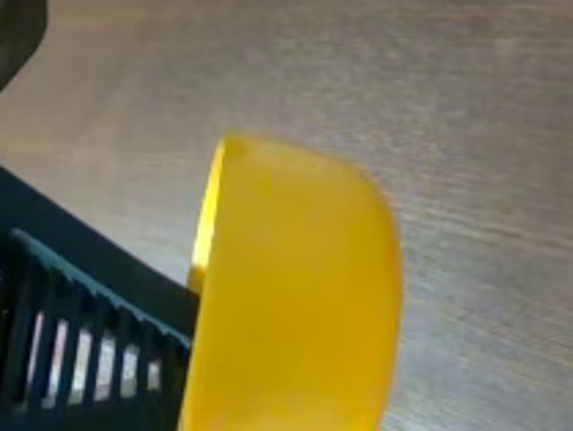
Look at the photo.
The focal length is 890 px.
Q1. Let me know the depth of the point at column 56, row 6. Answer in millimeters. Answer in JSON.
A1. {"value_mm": 489}

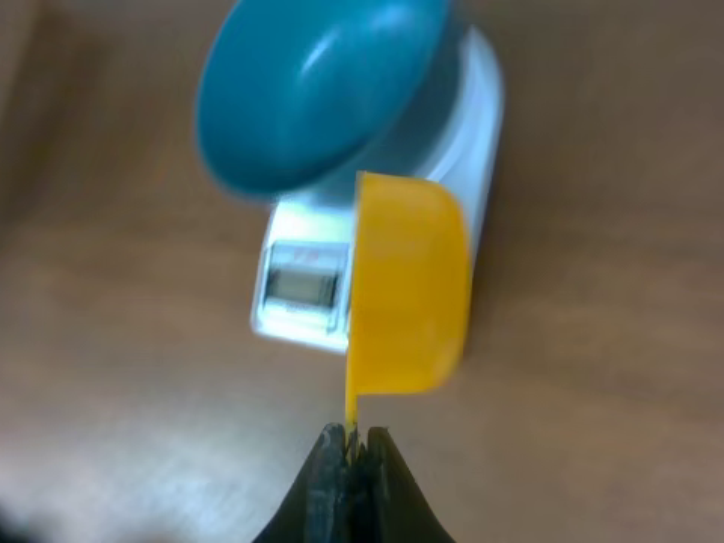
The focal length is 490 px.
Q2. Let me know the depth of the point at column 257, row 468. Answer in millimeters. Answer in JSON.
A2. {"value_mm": 339}

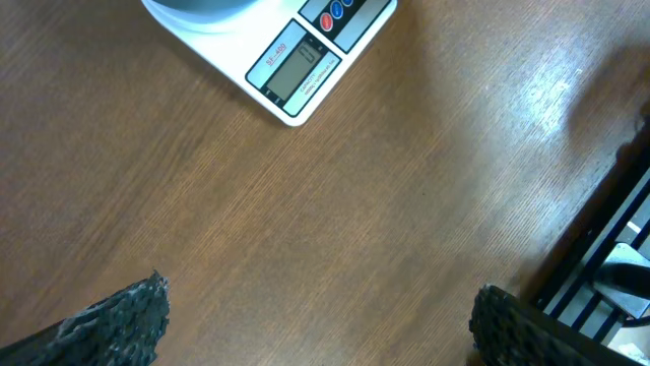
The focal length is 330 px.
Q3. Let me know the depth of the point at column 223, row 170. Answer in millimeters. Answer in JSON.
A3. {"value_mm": 298}

